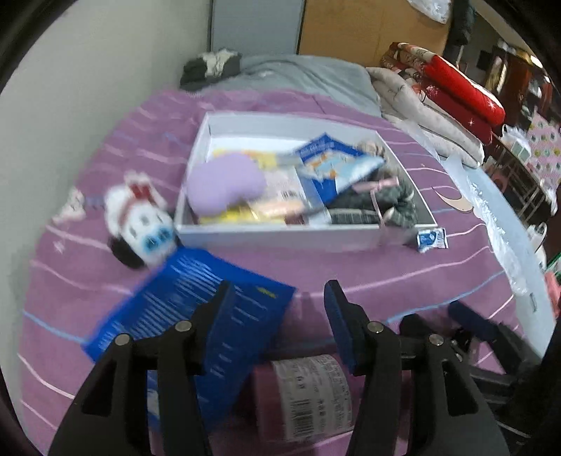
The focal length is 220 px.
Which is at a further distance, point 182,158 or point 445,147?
point 445,147

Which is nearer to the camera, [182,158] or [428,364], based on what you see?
[428,364]

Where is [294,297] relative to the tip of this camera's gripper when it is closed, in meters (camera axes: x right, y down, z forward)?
(0.013, 0.015, 0.026)

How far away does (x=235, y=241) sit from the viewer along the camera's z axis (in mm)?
168

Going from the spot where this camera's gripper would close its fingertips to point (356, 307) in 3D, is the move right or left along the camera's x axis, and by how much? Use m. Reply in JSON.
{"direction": "right", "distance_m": 0.037}

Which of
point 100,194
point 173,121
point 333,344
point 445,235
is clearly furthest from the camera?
point 173,121

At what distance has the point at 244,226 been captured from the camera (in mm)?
159

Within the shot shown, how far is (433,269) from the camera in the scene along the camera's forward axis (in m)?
0.19

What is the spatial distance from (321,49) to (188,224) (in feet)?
3.53

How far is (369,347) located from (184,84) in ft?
2.83

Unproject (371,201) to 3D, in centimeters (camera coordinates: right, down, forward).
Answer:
(8.2, -2.6, 17.6)

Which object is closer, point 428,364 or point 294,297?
point 428,364

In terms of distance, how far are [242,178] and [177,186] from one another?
0.295 feet

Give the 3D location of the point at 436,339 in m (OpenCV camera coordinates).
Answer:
(0.064, 0.043, 0.061)

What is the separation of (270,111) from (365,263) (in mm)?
283

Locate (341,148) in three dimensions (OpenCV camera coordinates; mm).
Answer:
(71, -92, 220)

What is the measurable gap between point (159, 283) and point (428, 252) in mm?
263

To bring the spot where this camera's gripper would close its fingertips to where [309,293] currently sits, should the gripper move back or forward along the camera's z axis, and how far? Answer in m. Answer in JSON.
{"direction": "forward", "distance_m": 0.030}

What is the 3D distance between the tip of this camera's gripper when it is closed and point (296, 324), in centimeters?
3.5

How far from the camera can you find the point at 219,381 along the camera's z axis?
92 mm

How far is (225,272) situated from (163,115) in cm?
30.0

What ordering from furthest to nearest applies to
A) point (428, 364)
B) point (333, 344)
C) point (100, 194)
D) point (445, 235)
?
point (445, 235), point (100, 194), point (333, 344), point (428, 364)

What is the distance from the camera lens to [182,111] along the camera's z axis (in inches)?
11.42

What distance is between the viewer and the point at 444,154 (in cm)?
65.4

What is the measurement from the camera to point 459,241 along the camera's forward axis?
0.706 ft

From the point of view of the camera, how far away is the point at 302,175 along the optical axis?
0.20m

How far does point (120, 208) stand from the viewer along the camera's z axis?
5.25 inches
